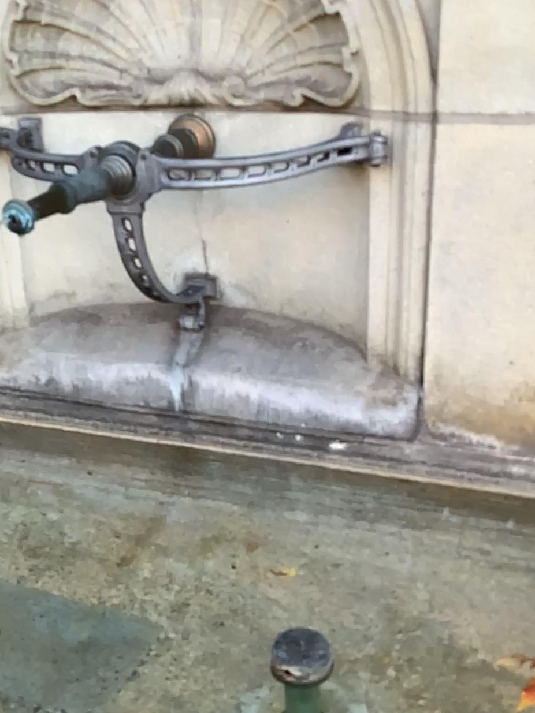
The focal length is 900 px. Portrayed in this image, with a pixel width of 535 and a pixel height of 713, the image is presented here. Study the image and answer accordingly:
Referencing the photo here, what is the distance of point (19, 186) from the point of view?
1696mm

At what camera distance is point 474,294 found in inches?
58.3

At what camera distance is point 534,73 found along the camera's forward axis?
1322 millimetres

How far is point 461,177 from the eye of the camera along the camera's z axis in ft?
4.66

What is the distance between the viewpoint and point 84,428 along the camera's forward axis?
1844 millimetres

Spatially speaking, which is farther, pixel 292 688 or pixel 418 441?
pixel 418 441

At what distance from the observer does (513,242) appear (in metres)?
1.42

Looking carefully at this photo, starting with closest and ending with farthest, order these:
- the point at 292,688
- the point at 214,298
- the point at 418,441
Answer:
the point at 292,688, the point at 418,441, the point at 214,298

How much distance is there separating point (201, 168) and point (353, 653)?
781mm

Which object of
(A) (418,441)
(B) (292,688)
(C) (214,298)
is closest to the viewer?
(B) (292,688)

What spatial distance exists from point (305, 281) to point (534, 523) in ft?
1.95

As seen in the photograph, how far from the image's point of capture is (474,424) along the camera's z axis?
156 centimetres

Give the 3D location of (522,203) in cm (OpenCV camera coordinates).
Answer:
(39, -23, 140)

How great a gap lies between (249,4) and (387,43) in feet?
0.89

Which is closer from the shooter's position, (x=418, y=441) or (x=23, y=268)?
(x=418, y=441)

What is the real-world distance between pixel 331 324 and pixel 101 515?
2.21 ft

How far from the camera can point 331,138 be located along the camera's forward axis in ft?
4.93

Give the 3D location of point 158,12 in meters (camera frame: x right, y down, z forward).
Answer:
(-0.19, -0.61, 1.60)

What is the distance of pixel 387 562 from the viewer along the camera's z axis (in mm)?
1581

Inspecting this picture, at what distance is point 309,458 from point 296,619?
317mm

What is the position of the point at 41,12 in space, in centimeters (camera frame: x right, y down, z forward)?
(-41, -62, 161)

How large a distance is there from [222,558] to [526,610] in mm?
675
